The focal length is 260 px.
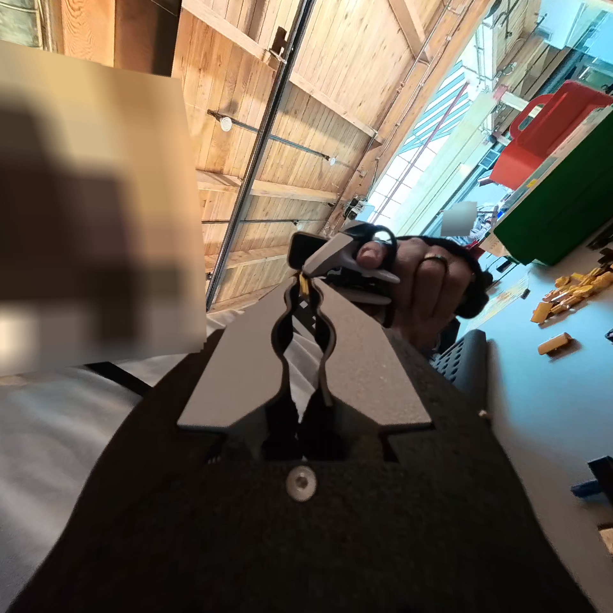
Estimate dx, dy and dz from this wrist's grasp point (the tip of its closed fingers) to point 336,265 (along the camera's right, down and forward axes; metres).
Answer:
(0.022, -0.013, 0.024)

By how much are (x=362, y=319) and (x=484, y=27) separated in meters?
6.686

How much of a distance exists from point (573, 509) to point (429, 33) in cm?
583.6

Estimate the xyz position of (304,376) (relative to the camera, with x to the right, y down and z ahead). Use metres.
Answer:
(-0.004, 0.110, 0.403)

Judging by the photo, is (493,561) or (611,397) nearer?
(493,561)

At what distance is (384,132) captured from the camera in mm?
4571

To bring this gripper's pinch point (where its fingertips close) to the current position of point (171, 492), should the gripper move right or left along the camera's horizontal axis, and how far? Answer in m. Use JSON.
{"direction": "left", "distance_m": 0.025}

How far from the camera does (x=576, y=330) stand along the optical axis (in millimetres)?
228

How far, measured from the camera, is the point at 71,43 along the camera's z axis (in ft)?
4.356

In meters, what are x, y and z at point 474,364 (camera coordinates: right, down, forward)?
(0.201, 0.070, 0.309)

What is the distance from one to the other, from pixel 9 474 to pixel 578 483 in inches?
14.71

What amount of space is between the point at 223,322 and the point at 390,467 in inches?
15.54

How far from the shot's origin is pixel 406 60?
405.1 cm

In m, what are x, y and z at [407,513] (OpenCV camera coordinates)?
(0.018, 0.037, 0.046)

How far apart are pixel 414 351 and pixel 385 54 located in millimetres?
5203

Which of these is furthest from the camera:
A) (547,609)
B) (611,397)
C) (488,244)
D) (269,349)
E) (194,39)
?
(194,39)

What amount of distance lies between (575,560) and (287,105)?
156.81 inches

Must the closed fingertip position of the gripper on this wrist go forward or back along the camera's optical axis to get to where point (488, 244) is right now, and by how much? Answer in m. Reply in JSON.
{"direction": "forward", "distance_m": 0.435}

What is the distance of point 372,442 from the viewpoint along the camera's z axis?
0.196 feet

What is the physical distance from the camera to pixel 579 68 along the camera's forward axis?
412.4 centimetres

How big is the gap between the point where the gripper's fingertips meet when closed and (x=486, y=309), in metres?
0.528

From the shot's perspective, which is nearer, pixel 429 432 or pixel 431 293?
pixel 429 432

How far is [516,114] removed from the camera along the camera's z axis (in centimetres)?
491.0

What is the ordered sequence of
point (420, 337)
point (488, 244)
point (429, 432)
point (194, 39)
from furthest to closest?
1. point (194, 39)
2. point (488, 244)
3. point (420, 337)
4. point (429, 432)

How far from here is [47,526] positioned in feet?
0.606

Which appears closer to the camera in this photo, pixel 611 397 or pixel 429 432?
pixel 429 432

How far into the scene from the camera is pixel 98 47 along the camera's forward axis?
140.1cm
